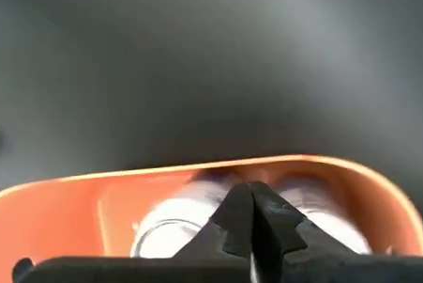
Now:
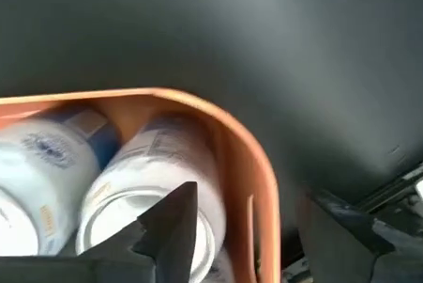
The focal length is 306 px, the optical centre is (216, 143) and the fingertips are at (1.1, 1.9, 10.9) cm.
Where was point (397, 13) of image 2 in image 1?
out of view
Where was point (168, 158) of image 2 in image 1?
[323, 210]
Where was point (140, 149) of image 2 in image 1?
[295, 202]
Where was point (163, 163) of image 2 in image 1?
[323, 214]
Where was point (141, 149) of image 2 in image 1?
[298, 203]
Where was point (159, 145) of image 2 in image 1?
[308, 200]
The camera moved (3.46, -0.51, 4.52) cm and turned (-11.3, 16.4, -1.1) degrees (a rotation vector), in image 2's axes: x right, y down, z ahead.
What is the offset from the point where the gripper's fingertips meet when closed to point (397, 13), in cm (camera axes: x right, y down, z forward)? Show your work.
Match in image 1: out of view, so can't triangulate
Depth ≈ 21.3 cm
Right of the camera = (x − centre x) × depth ÷ focal length = (397 − 216) × 21.3 ÷ 306 = 12.6 cm
Down from the camera = (y − centre y) × depth ÷ focal length = (13 − 143) × 21.3 ÷ 306 = -9.0 cm
Offset = (right, down, depth) − fingertips = (12.6, -9.0, 21.3) − (1.1, 1.9, 10.9) = (11.5, -10.9, 10.4) cm
Between the fingers? no
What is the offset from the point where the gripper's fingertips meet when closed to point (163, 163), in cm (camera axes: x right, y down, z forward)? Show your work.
Match in image 1: (323, 214)
Lens distortion: small
With the camera's turn undone = (323, 214) rotated by (11.3, -16.4, 1.1) degrees = (229, 151)
Shift in x = 229 − 163 = 66 px
Pixels from centre = 229 − 216 = 13 px
Depth = (focal length × move right − pixels from centre × move ahead) ÷ shift = (306 × 3.46 − 13 × 4.52) ÷ 66 = (1058.76 − 58.76) ÷ 66 = 1000 ÷ 66 = 15.2 cm
Right of the camera = (x − centre x) × depth ÷ focal length = (163 − 216) × 15.2 ÷ 306 = -2.6 cm
Down from the camera = (y − centre y) × depth ÷ focal length = (163 − 143) × 15.2 ÷ 306 = 1.0 cm
Offset = (right, down, depth) − fingertips = (-2.6, 1.0, 15.2) − (1.1, 1.9, 10.9) = (-3.7, -0.9, 4.3) cm
Between the fingers? no
